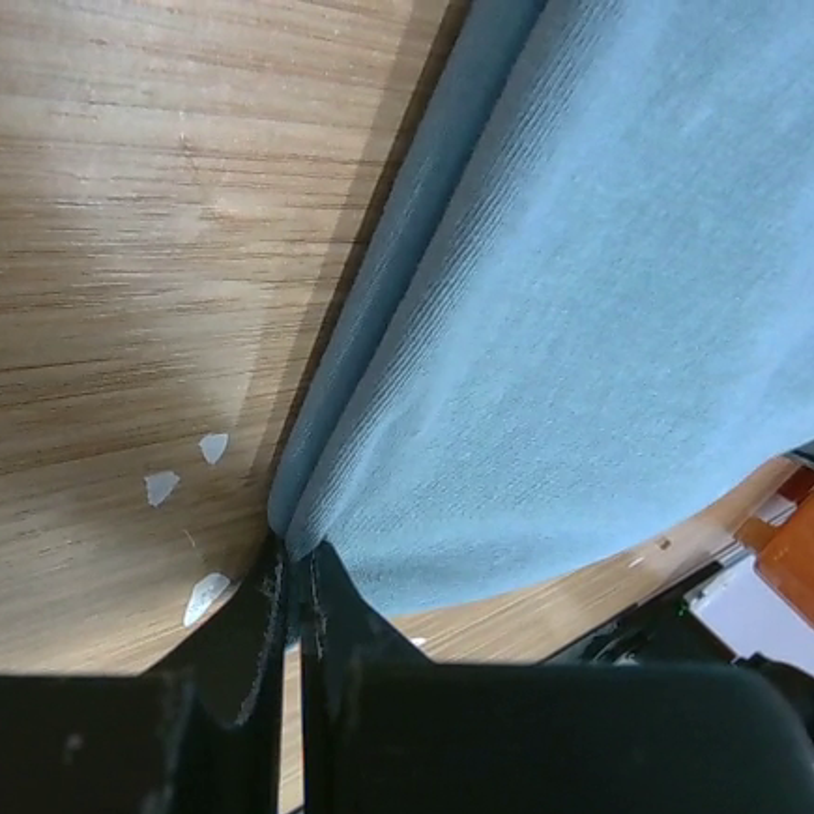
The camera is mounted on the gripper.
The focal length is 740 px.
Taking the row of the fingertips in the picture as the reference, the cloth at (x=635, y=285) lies above it.
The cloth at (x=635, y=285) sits 0.08 meters from the gripper's fingertips.
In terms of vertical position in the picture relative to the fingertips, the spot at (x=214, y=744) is further down.
